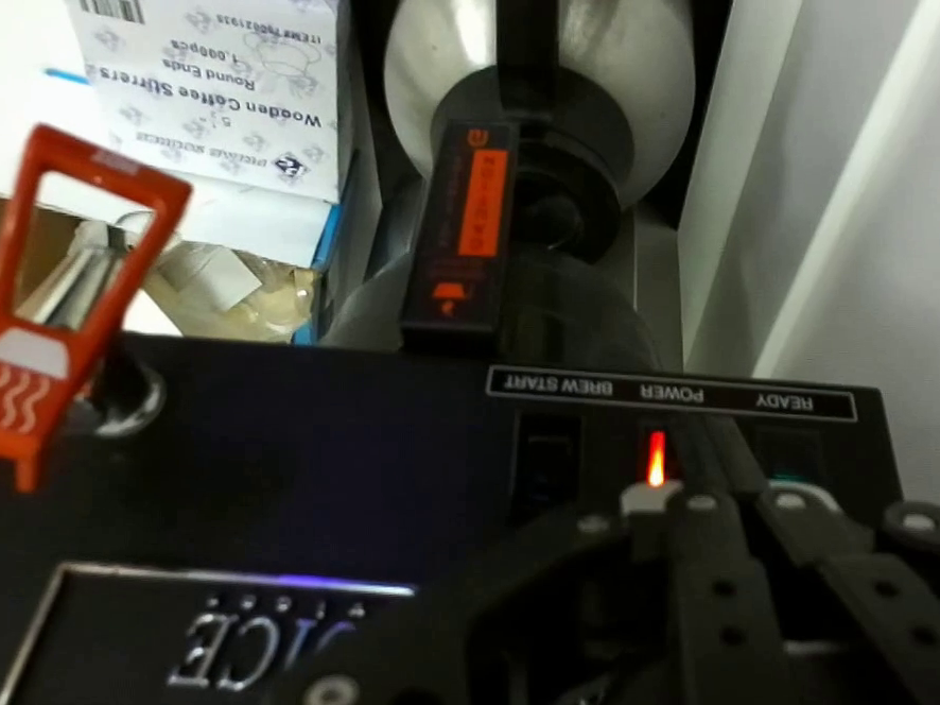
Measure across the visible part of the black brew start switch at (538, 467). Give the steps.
True size ≈ 1.4 cm
Opposite edges: (515, 466), (579, 471)
Apparent size = √((579 - 515)² + (471 - 466)²) = 64 px
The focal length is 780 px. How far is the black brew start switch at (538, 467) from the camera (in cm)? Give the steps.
Distance = focal length · true size / apparent size = 780 · 1.4 / 64 = 17.1 cm
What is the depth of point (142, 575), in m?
0.159
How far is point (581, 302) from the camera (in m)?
0.265
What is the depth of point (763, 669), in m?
0.082
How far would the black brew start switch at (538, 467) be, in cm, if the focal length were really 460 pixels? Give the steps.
Distance = focal length · true size / apparent size = 460 · 1.4 / 64 = 10.1 cm
